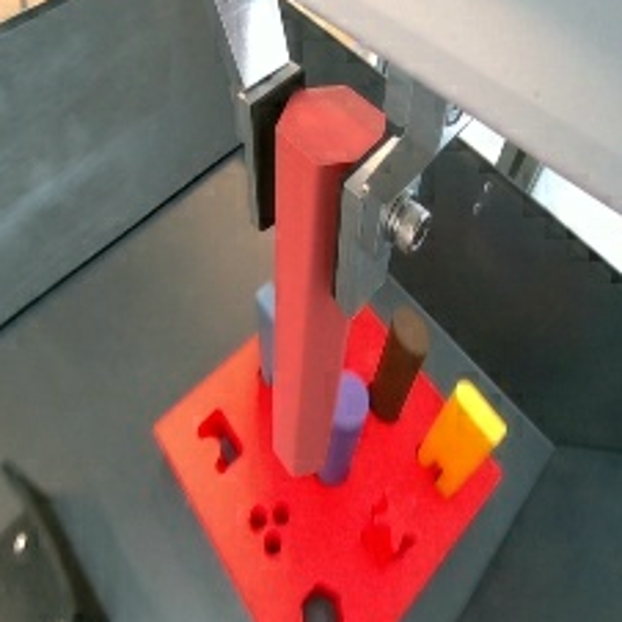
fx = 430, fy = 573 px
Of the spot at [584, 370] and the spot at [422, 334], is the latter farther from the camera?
No
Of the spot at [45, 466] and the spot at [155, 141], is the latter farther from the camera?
Yes
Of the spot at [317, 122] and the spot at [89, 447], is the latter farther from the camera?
Yes
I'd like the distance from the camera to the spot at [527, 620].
35.0 cm.
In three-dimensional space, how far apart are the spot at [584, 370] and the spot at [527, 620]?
~18.0 cm
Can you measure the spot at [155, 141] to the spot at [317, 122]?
It's about 49.2 cm.
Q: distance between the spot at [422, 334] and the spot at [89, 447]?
My estimate is 34.0 cm.
